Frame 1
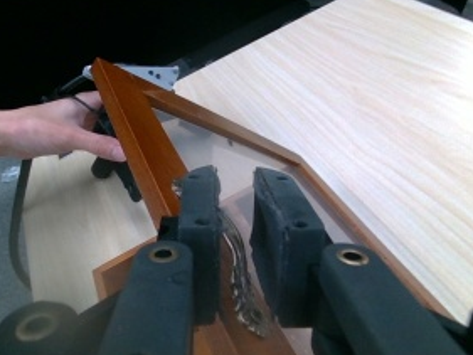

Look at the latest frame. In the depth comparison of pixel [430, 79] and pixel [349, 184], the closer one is pixel [349, 184].
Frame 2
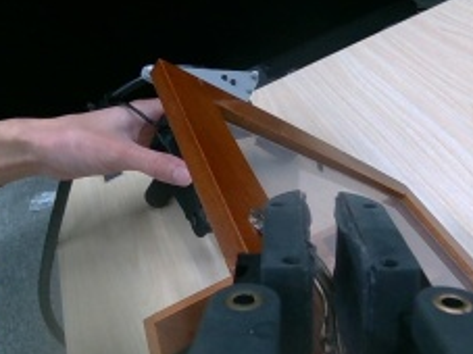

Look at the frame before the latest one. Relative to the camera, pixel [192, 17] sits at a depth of ninety-three centimetres.
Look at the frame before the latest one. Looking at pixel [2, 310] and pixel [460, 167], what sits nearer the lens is pixel [460, 167].
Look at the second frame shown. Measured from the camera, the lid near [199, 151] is nineteen centimetres away.
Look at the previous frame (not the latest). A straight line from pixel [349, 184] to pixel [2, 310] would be one hundred twenty-two centimetres long.
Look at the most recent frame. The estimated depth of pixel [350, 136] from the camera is forty-four centimetres.
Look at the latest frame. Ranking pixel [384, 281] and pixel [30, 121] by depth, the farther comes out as pixel [30, 121].
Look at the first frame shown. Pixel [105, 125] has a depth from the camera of thirty-five centimetres.
